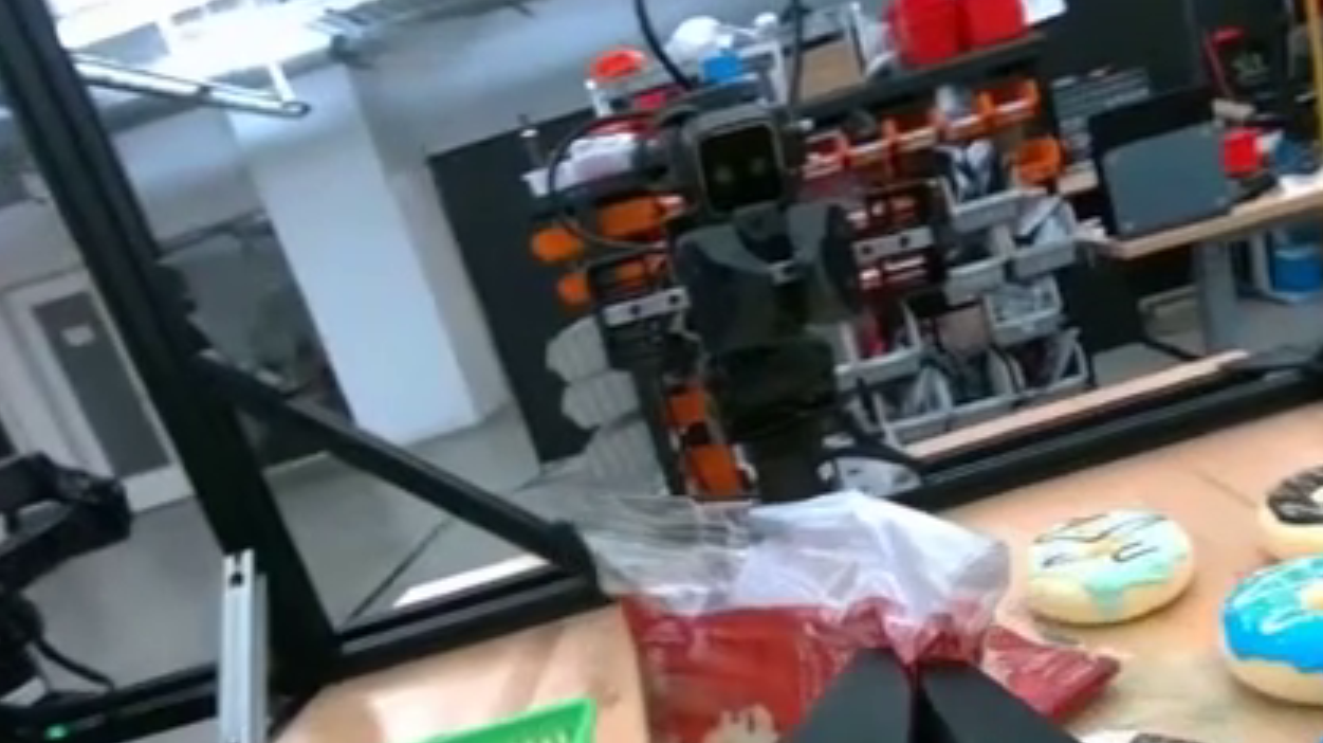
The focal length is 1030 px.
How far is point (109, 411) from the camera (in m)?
4.248
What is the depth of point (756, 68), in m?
2.130
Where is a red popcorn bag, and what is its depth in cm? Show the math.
Pixel: (759, 589)
Endpoints: (642, 678), (1006, 579)
Size in pixels = sqrt((1006 - 642)**2 + (678 - 579)**2) = 377 px
Physical size ~ 4.4 cm
Distance from the camera = focal length * physical size / size in pixels = 1030 * 4.4 / 377 = 12.0 cm
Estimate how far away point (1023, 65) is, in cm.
213.2
